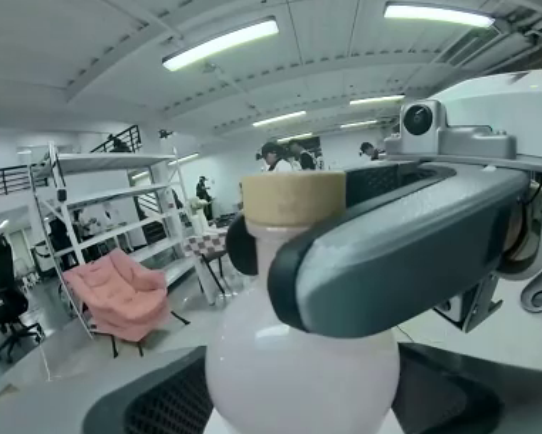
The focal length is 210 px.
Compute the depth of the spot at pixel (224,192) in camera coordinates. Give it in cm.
Maybe 606.4 cm.
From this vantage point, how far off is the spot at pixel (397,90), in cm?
The spot at pixel (397,90) sits about 440.2 cm away.
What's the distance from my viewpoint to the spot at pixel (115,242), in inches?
It's roughly 187.5 in from the lens.
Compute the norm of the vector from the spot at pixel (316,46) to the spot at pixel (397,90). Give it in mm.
My estimate is 3121 mm.
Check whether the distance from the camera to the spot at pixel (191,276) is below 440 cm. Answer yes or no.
Yes.
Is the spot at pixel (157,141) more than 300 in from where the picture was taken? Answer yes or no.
No.
